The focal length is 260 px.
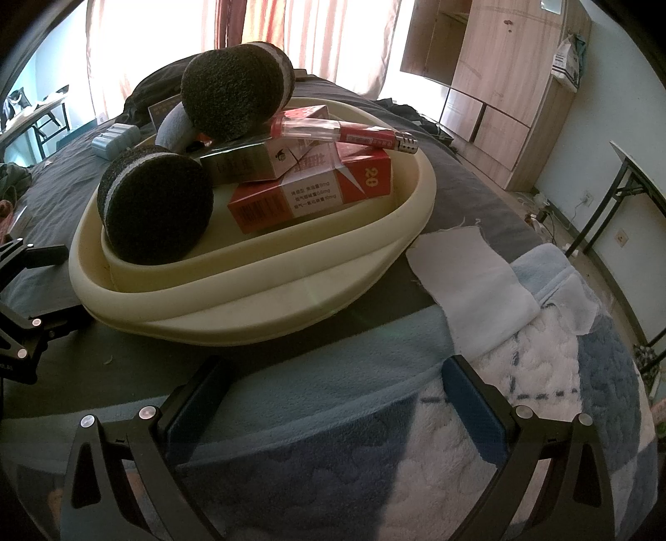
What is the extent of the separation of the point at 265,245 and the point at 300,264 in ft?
0.082

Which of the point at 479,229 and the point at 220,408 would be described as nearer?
the point at 220,408

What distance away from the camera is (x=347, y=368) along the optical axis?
0.106m

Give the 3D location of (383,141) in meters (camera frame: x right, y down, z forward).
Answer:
(0.024, -0.069, 0.110)

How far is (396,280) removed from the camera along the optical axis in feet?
0.446

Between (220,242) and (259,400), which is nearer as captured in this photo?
(259,400)

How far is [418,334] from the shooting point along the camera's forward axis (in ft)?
0.377

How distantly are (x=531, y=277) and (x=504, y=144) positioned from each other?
161.8 centimetres

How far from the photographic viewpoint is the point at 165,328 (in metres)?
0.071

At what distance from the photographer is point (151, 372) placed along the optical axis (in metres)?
0.097

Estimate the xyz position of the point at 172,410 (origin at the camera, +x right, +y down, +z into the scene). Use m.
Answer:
(-0.055, 0.043, 0.069)

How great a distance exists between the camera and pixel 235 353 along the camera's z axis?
0.356 ft

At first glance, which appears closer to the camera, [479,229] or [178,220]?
[178,220]

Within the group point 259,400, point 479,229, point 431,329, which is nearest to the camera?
point 259,400

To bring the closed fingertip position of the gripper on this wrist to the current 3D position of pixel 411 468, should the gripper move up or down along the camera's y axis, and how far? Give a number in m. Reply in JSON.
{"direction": "down", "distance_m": 0.036}

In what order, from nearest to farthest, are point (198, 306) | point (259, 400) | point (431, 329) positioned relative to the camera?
point (198, 306)
point (259, 400)
point (431, 329)

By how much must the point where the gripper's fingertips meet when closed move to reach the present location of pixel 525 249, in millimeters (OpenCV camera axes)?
(146, -64, 28)

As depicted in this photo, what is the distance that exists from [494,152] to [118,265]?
5.961 ft

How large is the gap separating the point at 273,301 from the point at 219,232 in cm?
7.1

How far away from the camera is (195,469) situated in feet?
0.240

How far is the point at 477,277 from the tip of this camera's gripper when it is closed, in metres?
0.093

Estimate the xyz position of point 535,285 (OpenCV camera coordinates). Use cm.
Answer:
(13.4, 0.0, 13.3)

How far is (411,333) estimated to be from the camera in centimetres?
11.5

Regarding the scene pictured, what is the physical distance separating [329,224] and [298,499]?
11.4cm

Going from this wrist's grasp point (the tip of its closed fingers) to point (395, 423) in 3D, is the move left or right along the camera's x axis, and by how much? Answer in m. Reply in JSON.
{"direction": "right", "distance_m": 0.024}

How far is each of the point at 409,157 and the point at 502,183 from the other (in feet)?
5.380

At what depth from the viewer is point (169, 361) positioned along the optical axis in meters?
0.102
